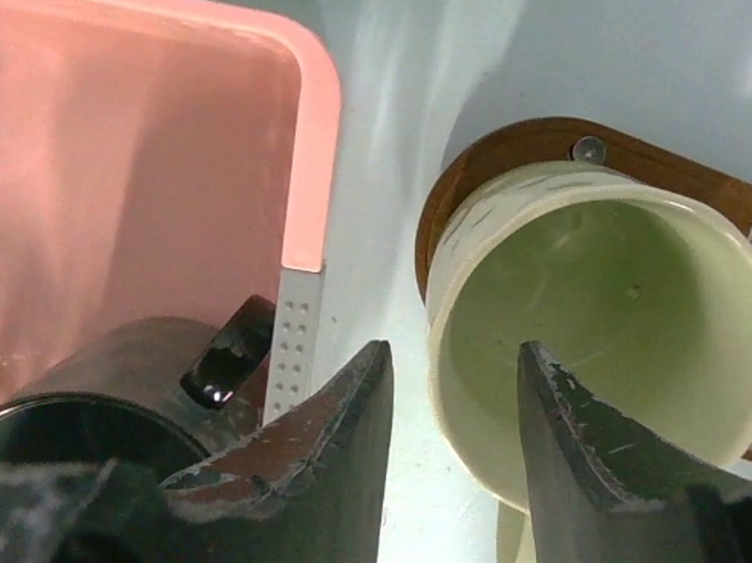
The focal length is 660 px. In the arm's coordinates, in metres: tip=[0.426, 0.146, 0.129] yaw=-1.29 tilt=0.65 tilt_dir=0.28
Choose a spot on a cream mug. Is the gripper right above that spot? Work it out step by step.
Cream mug: pixel (591, 263)
Spot straight below the gripper: (453, 339)
Error right in the image ≈ 0.051 m
Error up in the image ≈ -0.002 m
Image right, in the arm's axes = (cos(yaw), sin(yaw)) = (cos(-1.29), sin(-1.29)) = (0.277, -0.961)
Image up, in the arm's axes = (-sin(yaw), cos(yaw)) = (0.961, 0.277)
Move = error right × image right + error up × image up = 0.051 × (0.277, -0.961) + (-0.002) × (0.961, 0.277) = (0.012, -0.050) m
Goal = tip + move = (0.426, 0.146) + (0.012, -0.050) = (0.438, 0.096) m
Length of the move = √(0.012² + (-0.050)²) = 0.051 m
Lined up (within 0.02 m)? 0.051 ≥ 0.02, so no
